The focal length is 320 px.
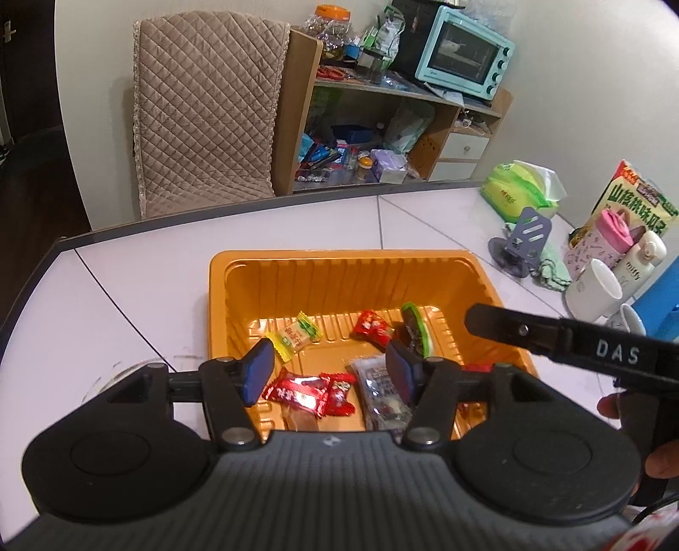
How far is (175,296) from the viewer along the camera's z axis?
0.953ft

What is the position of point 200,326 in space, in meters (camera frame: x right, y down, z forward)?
(-0.124, 0.054, 0.277)

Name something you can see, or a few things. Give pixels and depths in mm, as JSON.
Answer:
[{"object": "green packet", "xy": [418, 329], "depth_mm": 287}, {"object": "yellow candy", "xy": [293, 337], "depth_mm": 280}]

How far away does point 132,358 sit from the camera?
23.6 centimetres

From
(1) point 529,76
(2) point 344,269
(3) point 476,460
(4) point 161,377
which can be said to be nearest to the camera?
(3) point 476,460

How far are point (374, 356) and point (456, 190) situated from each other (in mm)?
429

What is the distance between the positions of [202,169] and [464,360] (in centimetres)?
89.6

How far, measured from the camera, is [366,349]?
0.30 meters

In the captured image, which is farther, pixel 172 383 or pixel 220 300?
pixel 220 300

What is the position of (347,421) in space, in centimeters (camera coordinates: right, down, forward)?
(1.3, 13.0, 24.7)

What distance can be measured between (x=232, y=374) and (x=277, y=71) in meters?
0.91

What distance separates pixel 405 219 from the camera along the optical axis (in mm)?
464

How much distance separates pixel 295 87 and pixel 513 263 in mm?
690

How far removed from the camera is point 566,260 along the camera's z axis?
0.51 meters

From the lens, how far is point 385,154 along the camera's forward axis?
112.0 cm

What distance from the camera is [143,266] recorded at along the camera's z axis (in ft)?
0.99

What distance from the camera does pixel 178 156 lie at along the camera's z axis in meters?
0.82

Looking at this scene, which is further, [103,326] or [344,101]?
[344,101]
